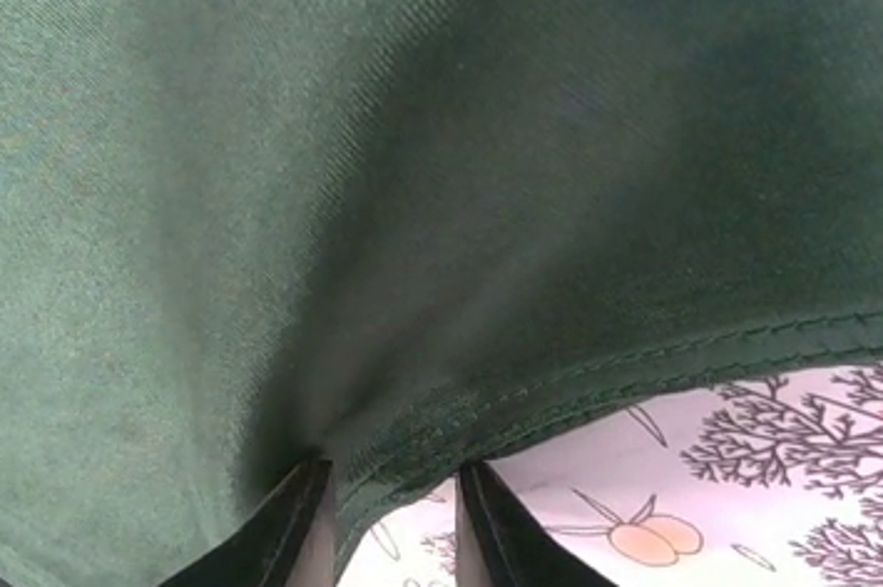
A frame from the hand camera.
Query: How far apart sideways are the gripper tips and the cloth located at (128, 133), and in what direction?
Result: Left by 1.3 inches
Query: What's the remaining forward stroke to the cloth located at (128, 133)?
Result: Around 0.8 inches
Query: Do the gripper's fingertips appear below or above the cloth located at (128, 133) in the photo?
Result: Below
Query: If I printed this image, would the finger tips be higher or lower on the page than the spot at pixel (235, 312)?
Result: Lower
